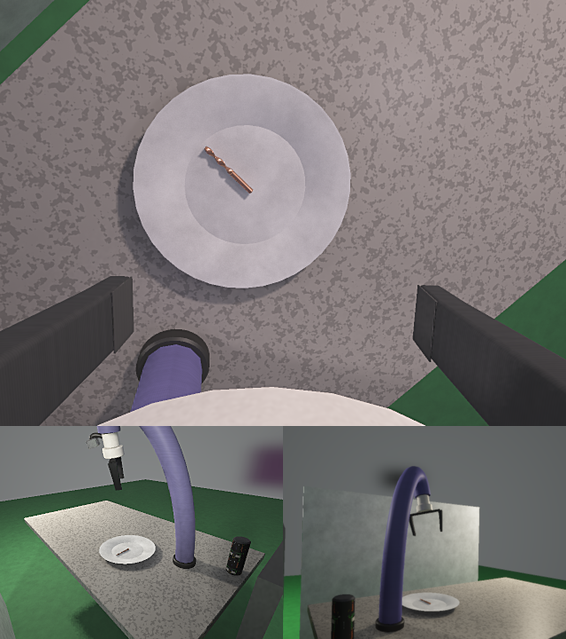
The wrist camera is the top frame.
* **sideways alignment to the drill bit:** 5.5 centimetres left
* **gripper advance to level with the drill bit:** 27.9 centimetres
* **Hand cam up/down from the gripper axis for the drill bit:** up
